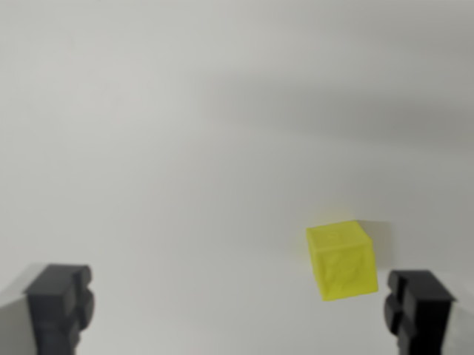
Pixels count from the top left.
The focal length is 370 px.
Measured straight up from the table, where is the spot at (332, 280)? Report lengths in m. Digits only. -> 0.054
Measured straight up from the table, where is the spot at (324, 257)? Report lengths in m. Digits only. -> 0.053
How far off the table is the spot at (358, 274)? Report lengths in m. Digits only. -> 0.054
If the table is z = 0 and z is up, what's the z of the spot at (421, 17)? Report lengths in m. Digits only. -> 0.000
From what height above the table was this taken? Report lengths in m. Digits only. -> 0.374
